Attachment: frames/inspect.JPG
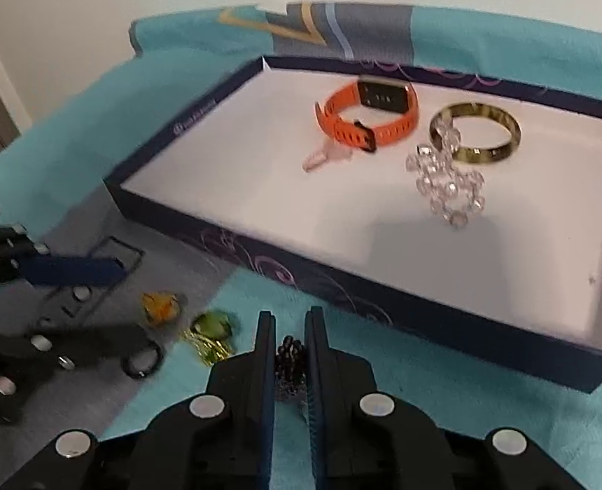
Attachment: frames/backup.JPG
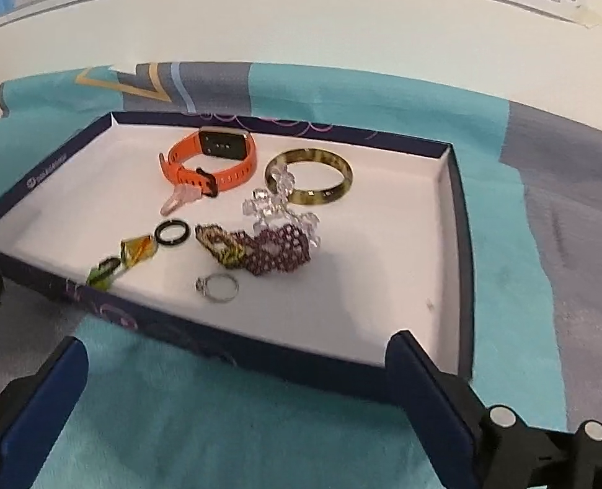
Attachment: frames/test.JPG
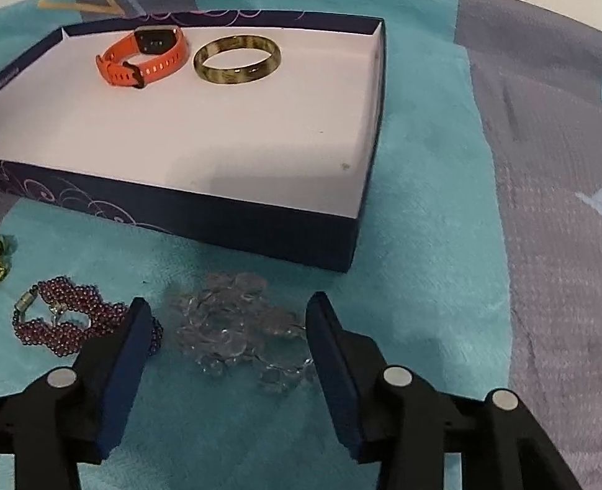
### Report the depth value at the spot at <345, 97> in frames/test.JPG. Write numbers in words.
Twenty-two centimetres

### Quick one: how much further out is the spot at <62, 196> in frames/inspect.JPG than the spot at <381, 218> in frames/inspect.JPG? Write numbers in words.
Nine centimetres

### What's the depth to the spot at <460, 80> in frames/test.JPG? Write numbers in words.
Twenty-three centimetres

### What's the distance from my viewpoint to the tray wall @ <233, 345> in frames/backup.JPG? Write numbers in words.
Fifteen centimetres

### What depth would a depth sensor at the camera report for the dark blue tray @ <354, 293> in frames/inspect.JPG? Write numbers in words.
Eighteen centimetres

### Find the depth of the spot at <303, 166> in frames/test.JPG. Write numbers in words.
Eighteen centimetres

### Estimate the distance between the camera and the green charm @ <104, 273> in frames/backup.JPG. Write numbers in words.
Nineteen centimetres

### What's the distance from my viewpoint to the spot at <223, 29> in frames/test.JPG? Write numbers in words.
Twenty-six centimetres

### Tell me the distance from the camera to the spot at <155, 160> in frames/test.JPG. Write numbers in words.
Nineteen centimetres

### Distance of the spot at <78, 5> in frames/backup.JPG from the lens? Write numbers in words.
Thirty-four centimetres

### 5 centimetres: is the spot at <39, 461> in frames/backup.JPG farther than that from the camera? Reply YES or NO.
YES

